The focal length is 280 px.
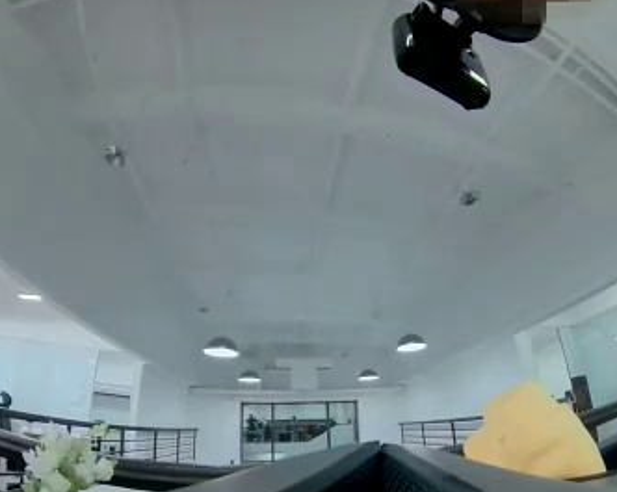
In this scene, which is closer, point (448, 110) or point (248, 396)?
point (448, 110)

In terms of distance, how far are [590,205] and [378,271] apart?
3.168 m

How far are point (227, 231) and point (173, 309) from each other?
2.141 meters

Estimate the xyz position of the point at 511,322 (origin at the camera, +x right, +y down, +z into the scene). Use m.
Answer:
(2.874, 1.014, 3.214)

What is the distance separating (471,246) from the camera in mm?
3679

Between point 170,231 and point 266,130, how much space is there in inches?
79.60

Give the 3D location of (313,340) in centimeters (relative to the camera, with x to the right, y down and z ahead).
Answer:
(5.4, 222.6, 647.6)

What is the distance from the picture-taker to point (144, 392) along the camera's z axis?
14.990ft

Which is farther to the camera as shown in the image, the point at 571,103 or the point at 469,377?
the point at 469,377

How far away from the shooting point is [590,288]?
217.0 cm

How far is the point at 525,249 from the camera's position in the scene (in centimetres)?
329.5

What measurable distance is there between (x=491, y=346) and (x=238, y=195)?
4.641 m

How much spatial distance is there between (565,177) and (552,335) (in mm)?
3236

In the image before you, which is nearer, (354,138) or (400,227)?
(354,138)

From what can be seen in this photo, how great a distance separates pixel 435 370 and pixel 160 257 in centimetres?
575.8

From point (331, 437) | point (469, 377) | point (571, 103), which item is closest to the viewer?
point (571, 103)

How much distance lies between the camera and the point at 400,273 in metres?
4.337

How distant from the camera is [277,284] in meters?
4.767

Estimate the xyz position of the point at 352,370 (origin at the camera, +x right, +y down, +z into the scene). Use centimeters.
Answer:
(96.4, 298.0, 627.1)

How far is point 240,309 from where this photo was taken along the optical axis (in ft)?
17.801

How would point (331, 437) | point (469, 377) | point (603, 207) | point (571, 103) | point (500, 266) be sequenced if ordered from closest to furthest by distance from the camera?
point (571, 103) < point (603, 207) < point (500, 266) < point (469, 377) < point (331, 437)

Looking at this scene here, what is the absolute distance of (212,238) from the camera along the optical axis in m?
3.948

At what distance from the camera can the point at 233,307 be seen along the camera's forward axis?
17.573 ft
